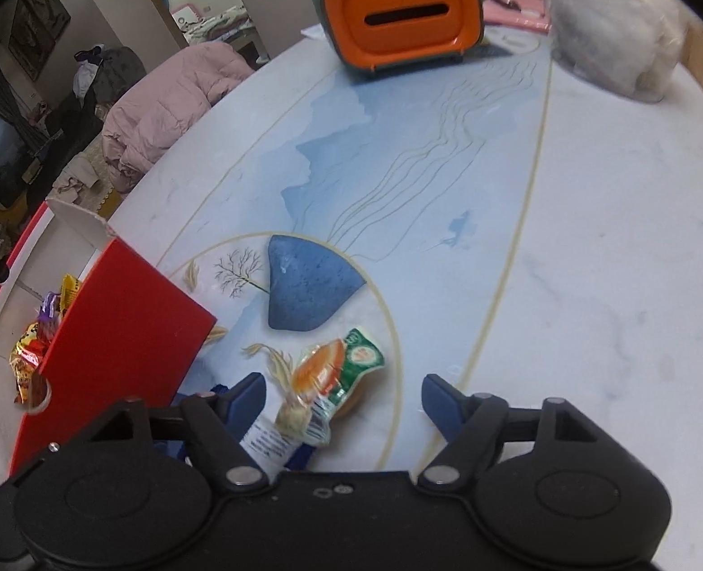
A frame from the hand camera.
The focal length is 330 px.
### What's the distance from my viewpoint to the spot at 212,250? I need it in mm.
277 millimeters

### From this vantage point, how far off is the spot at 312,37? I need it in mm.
515 millimeters

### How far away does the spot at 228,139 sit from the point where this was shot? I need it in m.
0.375 meters

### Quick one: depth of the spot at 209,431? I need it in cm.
6.9 centimeters

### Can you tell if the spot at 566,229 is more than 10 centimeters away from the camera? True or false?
true

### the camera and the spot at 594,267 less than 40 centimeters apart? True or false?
true

